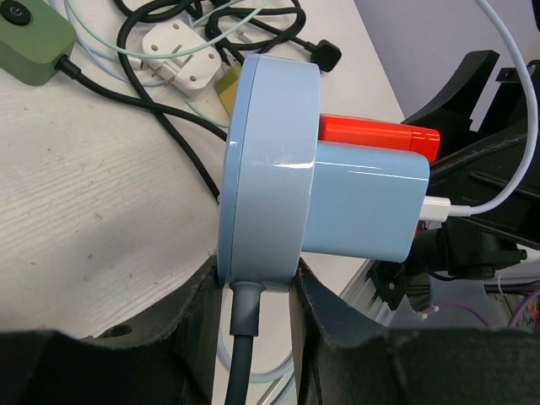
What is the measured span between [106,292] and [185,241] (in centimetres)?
7.3

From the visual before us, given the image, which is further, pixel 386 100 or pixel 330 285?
pixel 386 100

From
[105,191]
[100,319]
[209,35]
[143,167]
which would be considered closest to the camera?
[100,319]

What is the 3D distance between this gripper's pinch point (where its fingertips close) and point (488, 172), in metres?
0.117

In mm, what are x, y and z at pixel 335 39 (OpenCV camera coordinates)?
(98, -272, 535)

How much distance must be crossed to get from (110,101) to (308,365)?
26.1 centimetres

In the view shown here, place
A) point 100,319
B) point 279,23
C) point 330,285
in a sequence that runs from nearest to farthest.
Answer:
point 100,319
point 330,285
point 279,23

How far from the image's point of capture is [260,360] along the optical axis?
30.6cm

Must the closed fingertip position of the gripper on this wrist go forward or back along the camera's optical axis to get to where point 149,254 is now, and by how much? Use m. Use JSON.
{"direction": "forward", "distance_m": 0.112}

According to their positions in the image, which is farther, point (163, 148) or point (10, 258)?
point (163, 148)

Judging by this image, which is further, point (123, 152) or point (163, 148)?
point (163, 148)

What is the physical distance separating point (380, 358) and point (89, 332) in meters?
0.238

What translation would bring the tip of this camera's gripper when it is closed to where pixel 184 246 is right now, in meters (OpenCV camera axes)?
(-0.070, 0.011, 0.133)

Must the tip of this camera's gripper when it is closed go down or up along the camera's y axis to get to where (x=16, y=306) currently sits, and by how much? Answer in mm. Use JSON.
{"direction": "down", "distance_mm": 38}

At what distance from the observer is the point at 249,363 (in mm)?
112

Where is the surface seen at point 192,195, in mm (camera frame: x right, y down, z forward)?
(-75, -9, 297)

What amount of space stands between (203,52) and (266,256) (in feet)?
0.871

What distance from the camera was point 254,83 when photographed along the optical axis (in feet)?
0.357

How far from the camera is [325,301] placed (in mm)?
91

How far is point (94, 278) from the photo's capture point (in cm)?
23.0

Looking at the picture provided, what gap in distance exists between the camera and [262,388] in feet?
0.988

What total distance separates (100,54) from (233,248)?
0.246 m

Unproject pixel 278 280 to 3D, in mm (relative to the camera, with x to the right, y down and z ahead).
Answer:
(1, 27, 117)

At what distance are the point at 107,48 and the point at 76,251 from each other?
0.170 meters

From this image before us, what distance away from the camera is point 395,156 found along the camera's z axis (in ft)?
0.381

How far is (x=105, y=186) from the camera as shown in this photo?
0.815 ft

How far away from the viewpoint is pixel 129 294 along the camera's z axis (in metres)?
0.244
